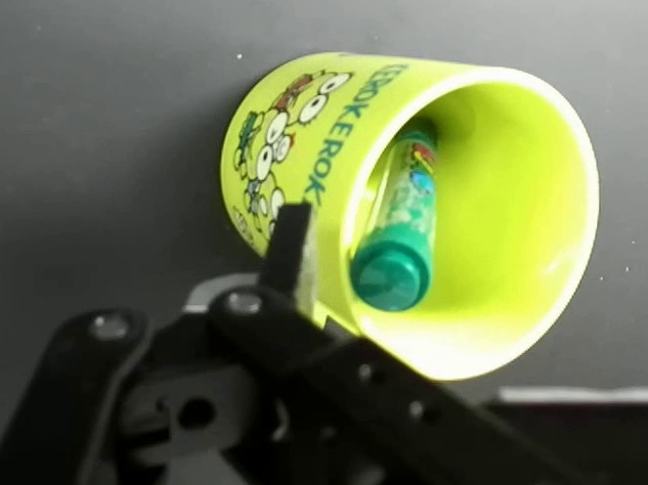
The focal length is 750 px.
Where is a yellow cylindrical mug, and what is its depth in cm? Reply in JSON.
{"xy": [387, 91], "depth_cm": 19.2}
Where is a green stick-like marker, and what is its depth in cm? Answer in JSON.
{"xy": [402, 227], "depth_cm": 18.0}
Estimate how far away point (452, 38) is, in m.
0.30
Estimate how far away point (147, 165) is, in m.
0.25
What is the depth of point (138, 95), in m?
0.24
